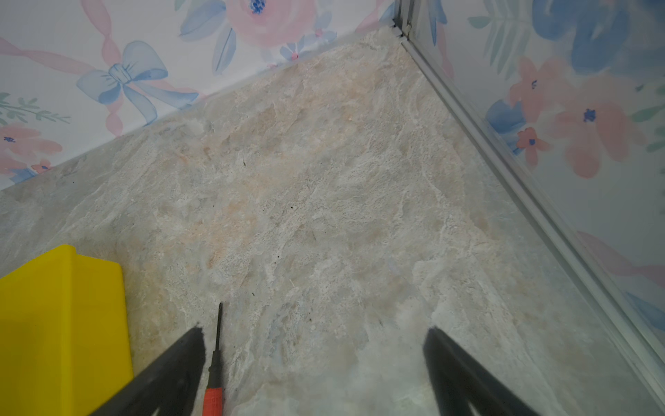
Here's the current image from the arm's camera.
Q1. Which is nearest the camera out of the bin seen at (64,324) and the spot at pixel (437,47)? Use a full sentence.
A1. Of the bin seen at (64,324) and the spot at pixel (437,47), the lower depth value goes to the bin seen at (64,324).

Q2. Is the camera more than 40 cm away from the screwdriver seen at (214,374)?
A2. no

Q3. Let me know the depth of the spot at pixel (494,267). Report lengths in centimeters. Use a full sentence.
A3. Seen from the camera, the spot at pixel (494,267) lies at a depth of 25.1 cm.

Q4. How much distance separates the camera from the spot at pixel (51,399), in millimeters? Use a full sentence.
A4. From the lens, the spot at pixel (51,399) is about 219 mm away.

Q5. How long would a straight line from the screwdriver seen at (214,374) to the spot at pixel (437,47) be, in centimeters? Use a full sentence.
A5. The distance of the screwdriver seen at (214,374) from the spot at pixel (437,47) is about 56.7 cm.

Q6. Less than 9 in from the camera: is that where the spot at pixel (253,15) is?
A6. no

